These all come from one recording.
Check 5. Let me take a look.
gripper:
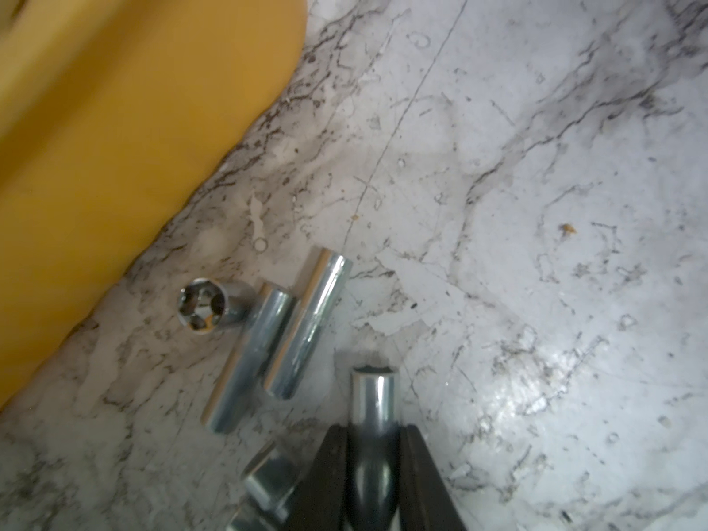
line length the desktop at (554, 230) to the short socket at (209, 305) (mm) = 110
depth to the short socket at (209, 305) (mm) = 91
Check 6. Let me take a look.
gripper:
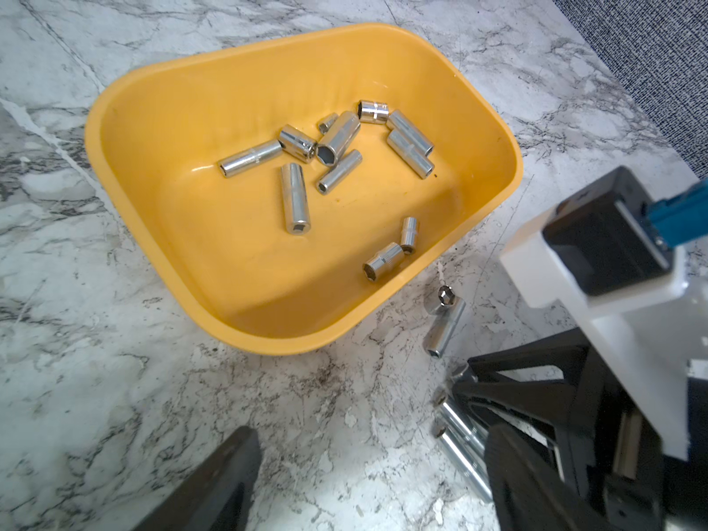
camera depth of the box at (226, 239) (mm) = 192
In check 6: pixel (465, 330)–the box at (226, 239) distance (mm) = 173
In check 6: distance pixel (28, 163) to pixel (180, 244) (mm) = 96
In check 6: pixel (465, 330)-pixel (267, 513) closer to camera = pixel (267, 513)
